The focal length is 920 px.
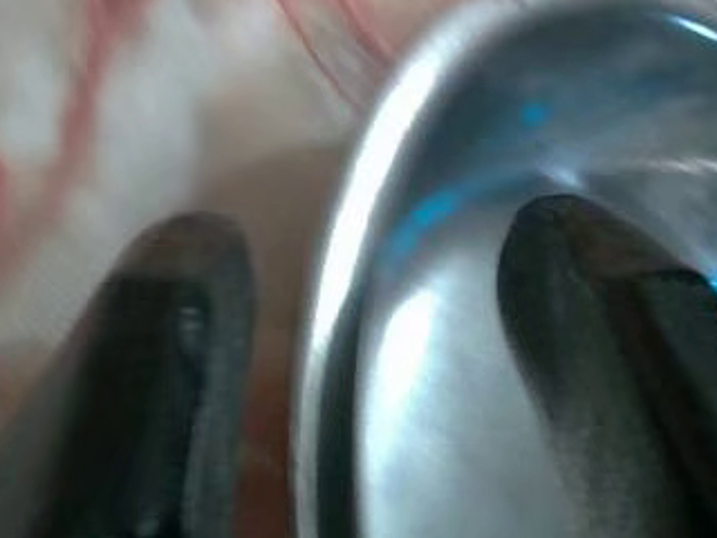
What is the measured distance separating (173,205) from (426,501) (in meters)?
0.059

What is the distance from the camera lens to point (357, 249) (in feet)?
0.367

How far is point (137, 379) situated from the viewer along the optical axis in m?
0.069

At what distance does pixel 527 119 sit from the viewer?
0.165m

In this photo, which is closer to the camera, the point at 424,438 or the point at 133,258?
the point at 133,258

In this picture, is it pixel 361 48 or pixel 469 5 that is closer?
pixel 469 5

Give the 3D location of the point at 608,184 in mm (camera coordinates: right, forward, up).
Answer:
(48, 177, 17)

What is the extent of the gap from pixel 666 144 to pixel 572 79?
0.028 m

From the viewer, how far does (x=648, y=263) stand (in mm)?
83

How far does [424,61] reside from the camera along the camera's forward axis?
11.9cm

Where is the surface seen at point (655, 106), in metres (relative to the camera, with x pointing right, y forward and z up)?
(0.057, 0.174, 0.031)

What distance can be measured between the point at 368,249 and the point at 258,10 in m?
0.066

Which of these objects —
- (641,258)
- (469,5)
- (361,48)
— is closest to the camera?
(641,258)

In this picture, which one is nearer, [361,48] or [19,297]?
[19,297]

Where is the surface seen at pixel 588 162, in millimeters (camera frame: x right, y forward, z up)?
(44, 174, 21)

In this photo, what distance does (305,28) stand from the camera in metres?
0.163

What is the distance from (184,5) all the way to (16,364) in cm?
6.7

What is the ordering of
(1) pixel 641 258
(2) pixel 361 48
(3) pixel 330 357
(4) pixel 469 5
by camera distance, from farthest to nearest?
1. (2) pixel 361 48
2. (4) pixel 469 5
3. (3) pixel 330 357
4. (1) pixel 641 258

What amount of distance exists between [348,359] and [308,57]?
2.86 inches

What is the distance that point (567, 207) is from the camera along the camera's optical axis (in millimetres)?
99

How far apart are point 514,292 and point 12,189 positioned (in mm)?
69

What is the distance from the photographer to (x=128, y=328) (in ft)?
0.256

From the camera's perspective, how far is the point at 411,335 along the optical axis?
15.2 cm
